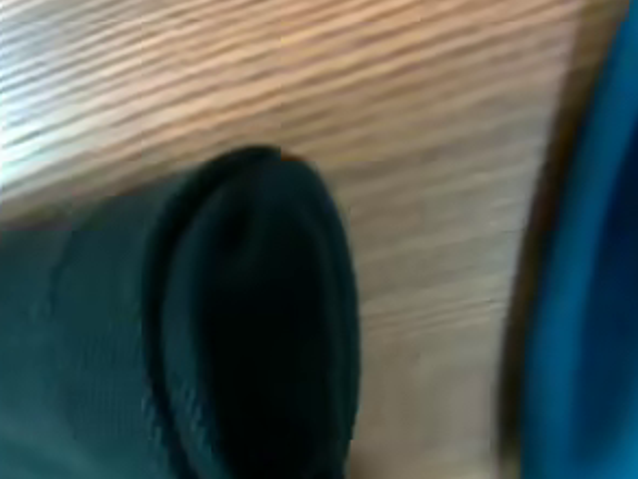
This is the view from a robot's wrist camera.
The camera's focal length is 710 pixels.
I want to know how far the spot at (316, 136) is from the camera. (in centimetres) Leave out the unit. 15.4
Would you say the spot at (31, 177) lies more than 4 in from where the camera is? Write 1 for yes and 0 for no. 1
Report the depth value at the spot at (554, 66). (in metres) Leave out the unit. 0.148
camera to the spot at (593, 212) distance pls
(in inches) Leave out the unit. 5.9
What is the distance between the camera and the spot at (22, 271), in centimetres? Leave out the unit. 15.9
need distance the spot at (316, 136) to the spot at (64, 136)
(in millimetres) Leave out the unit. 57
